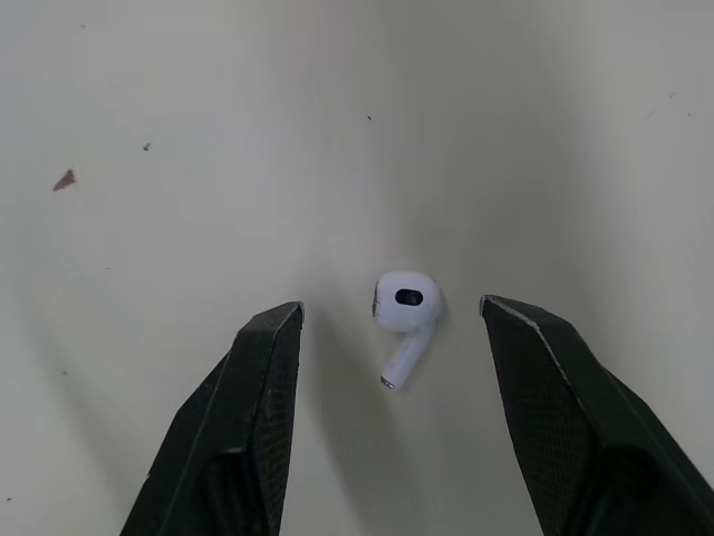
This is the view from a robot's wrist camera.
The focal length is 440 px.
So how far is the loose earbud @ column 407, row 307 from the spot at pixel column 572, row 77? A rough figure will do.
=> roughly 68 mm
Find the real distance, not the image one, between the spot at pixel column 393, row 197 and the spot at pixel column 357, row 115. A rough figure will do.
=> roughly 21 mm
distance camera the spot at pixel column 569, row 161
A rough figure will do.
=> roughly 105 mm
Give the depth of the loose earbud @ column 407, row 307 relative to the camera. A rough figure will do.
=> roughly 104 mm
